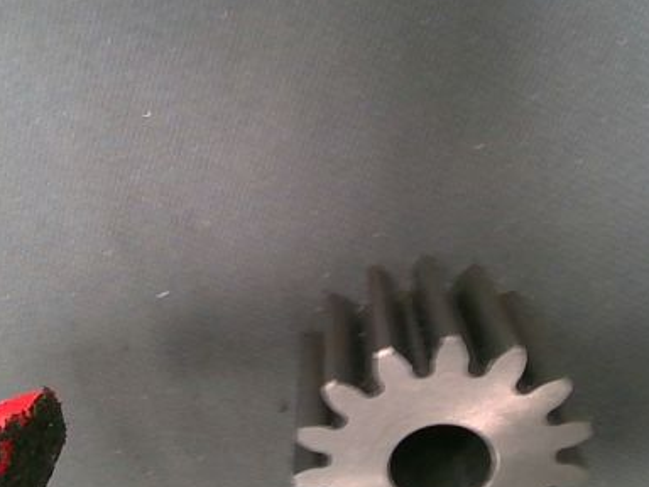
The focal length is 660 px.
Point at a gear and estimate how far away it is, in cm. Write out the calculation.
Pixel: (440, 454)
Edges: (324, 398), (580, 442)
Span in the image = √((580 − 324)² + (442 − 398)²) = 260 px
Physical span ≈ 3.6 cm
Distance from the camera = focal length × physical span / span in the image = 660 × 3.6 / 260 = 9.1 cm
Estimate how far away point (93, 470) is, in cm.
12.3
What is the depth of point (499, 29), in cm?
9.0
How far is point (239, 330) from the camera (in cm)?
11.0
